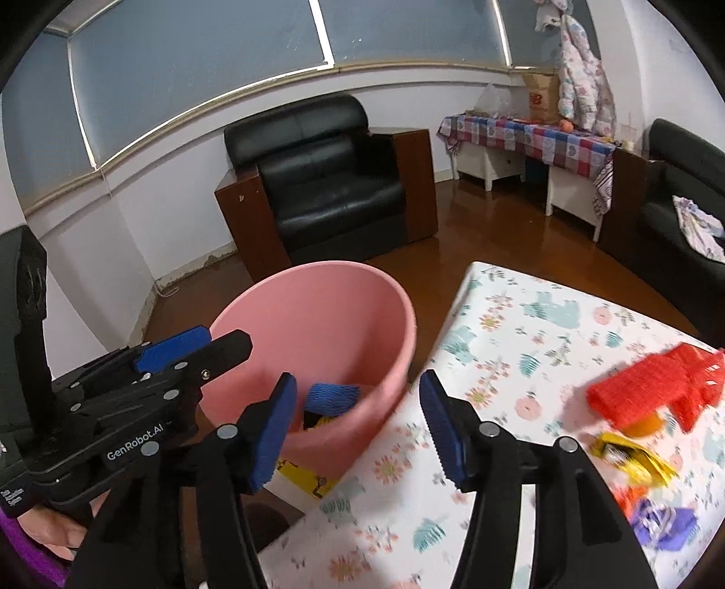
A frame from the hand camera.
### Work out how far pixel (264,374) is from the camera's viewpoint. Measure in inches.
13.3

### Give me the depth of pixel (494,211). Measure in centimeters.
143.7

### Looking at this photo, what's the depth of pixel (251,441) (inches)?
2.9

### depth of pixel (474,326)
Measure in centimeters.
25.0

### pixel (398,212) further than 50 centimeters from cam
Yes

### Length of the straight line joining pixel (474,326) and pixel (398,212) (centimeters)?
99.2

